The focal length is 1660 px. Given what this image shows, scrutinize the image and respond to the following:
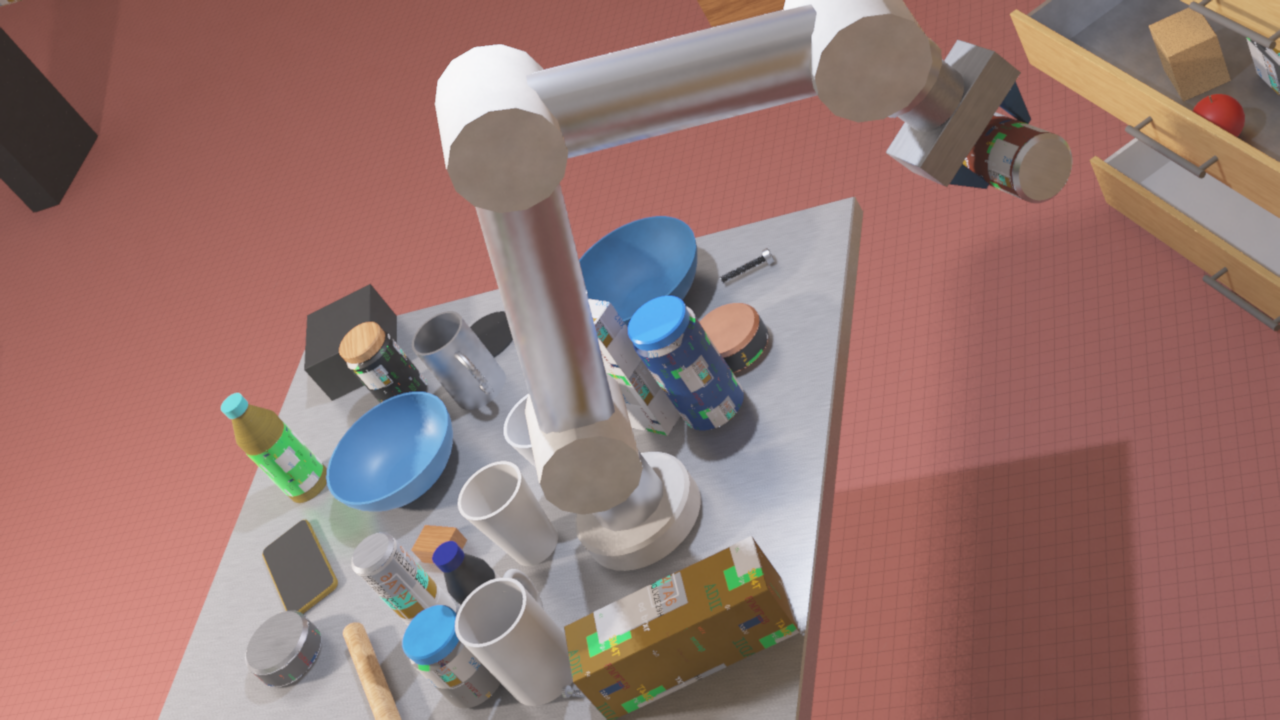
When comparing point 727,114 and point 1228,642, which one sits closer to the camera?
point 727,114

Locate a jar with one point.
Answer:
(447, 658)

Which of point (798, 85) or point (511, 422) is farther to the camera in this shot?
point (511, 422)

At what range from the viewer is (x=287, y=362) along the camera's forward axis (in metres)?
3.543

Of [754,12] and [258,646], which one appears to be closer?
[258,646]

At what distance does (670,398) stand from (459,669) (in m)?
0.370

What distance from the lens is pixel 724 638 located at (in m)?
1.570

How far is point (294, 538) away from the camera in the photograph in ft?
6.683

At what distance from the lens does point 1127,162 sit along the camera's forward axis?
265.3 cm

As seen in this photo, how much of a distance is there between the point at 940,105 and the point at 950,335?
1.220 metres

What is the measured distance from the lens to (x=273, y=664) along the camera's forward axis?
1.856m

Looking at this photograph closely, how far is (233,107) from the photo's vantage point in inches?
178.54

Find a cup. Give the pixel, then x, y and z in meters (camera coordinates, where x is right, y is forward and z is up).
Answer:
(508,513), at (-0.139, 1.751, -0.162)

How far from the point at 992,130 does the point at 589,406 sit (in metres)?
0.465

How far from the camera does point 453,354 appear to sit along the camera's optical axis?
199.5 cm

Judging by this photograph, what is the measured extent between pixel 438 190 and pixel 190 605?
110.4 cm

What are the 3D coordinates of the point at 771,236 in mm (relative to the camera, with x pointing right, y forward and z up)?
(159, 2008, 149)

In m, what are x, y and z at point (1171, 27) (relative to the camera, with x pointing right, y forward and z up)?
(0.725, 2.266, 0.453)

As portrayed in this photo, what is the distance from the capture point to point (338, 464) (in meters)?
2.032
